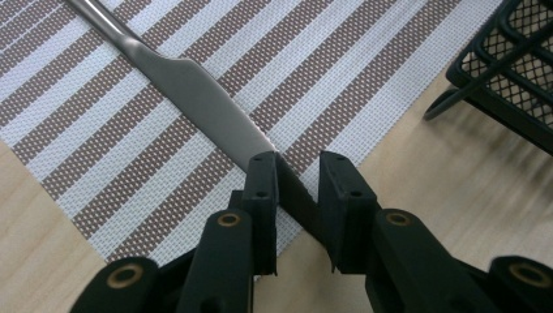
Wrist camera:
Operator: the depth at the spot at pixel x=260, y=95?
Robot: roughly 12.5 centimetres
Operator: How far does the camera sit from the spot at pixel x=544, y=99?
Robot: roughly 7.6 centimetres
Operator: How much distance lies between the spot at pixel x=311, y=20 and the knife near x=189, y=98, point to point?
Robot: roughly 6.8 centimetres
Operator: Of the knife near x=189, y=98 and the spot at pixel x=348, y=269, which sits deeper in the scene?
Robot: the knife near x=189, y=98
Operator: Tell me the distance between the spot at pixel x=260, y=95 and the spot at pixel x=22, y=268.
Robot: roughly 11.9 centimetres
Operator: Find the distance between the spot at pixel x=22, y=268 and the camera.
Robot: roughly 11.2 centimetres
Operator: Let me know the depth of the spot at pixel x=158, y=123.
Robot: roughly 12.4 centimetres
Operator: Please tell me the depth of the spot at pixel x=311, y=20 as seen from the camera.
Robot: roughly 13.4 centimetres
